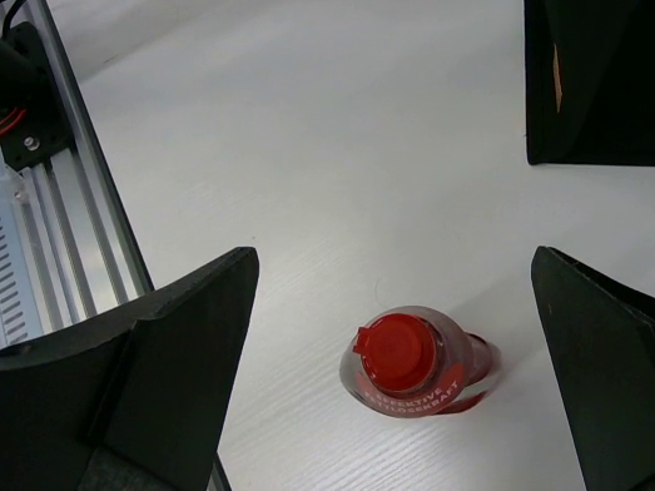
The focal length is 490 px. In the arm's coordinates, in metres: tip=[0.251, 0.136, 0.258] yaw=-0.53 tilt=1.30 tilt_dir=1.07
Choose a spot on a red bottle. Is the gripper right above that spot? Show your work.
Red bottle: pixel (411, 365)
Spot straight below the gripper: (437, 356)
Gap right in the picture ≈ 0.000 m
Gap up in the picture ≈ -0.026 m
Picture right, in the arm's axes = (cos(yaw), sin(yaw)) = (cos(-0.53), sin(-0.53)) = (0.863, -0.506)
Picture up, in the arm's axes = (-sin(yaw), cos(yaw)) = (0.506, 0.863)
Move = gap right × picture right + gap up × picture up = 0.000 × (0.863, -0.506) + (-0.026) × (0.506, 0.863) = (-0.013, -0.022) m
New position = tip + move = (0.251, 0.136) + (-0.013, -0.022) = (0.238, 0.114) m
Distance to move = √((-0.013)² + (-0.022)²) = 0.026 m
Lined up (within 0.02 m)? 0.026 ≥ 0.02, so no
